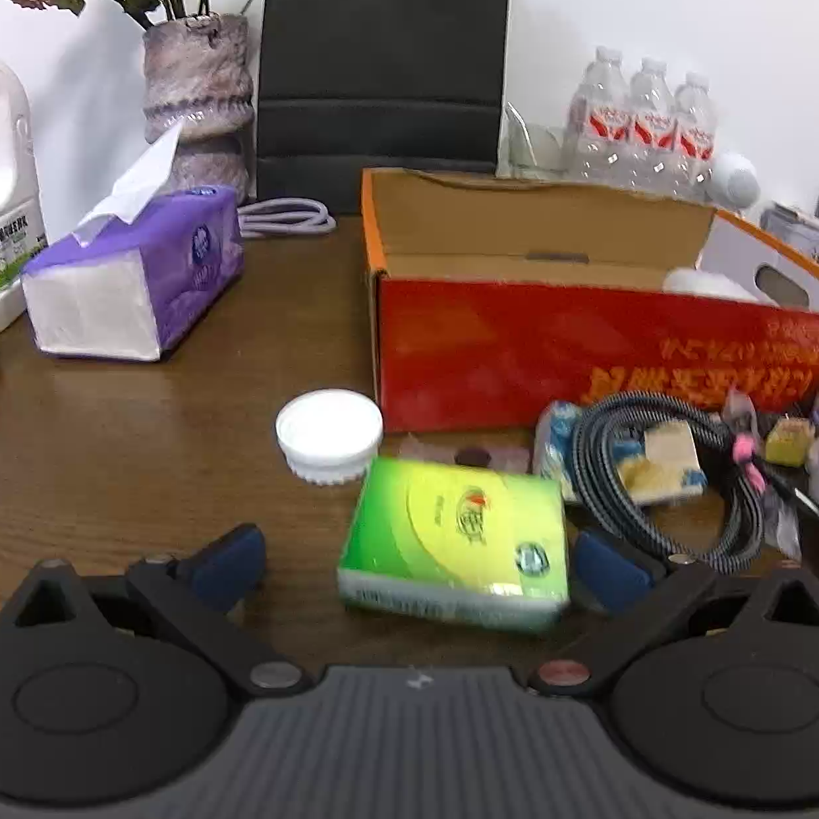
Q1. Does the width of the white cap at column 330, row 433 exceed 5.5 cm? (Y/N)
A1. N

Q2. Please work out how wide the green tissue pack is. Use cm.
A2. 6.5

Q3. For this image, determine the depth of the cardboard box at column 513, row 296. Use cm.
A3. 16.9

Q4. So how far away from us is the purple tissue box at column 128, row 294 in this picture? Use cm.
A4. 21.8

